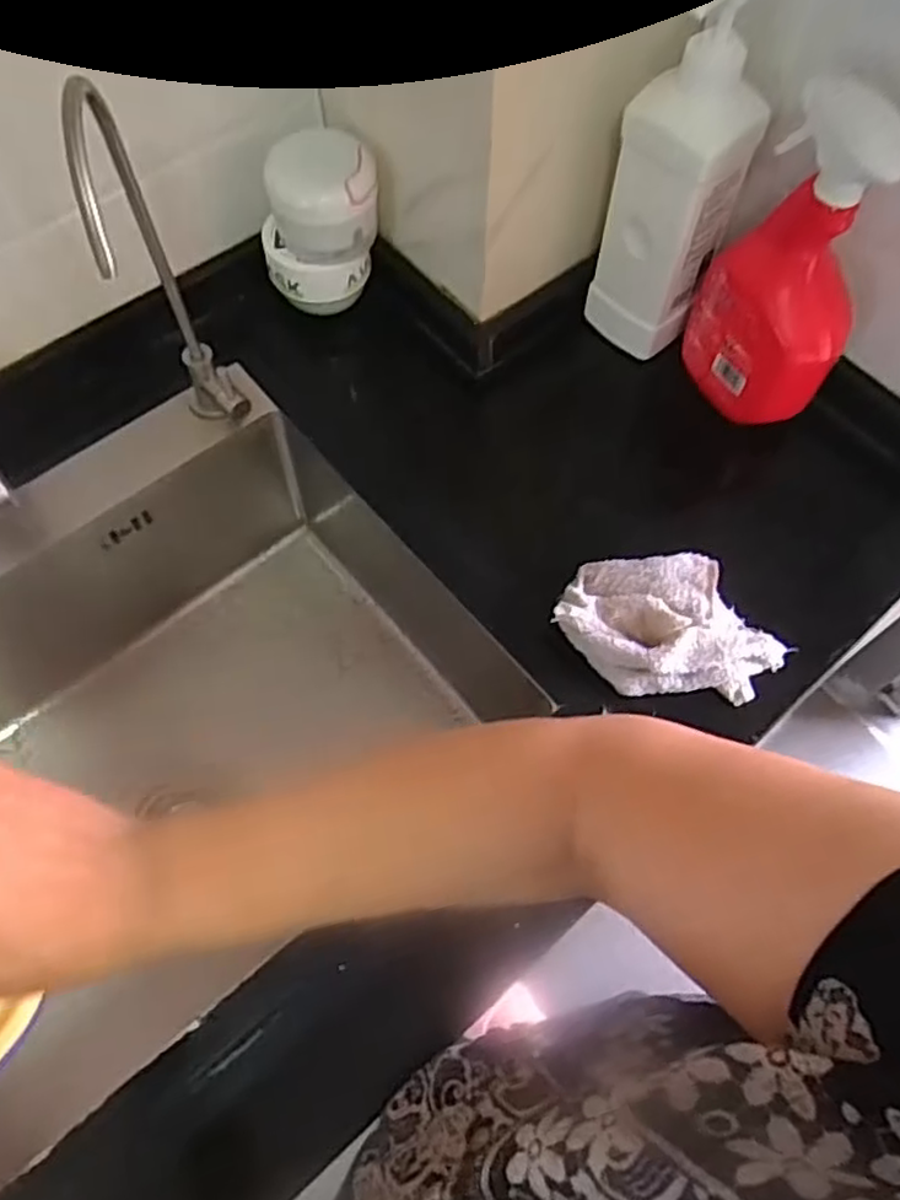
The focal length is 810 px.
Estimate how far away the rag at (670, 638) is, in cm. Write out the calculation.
Edges: (569, 642), (783, 644)
Physical size ~ 15.4 cm
Apparent size = sqrt((783 - 569)**2 + (644 - 642)**2) = 214 px
Depth = focal length * physical size / apparent size = 810 * 15.4 / 214 = 58.3 cm
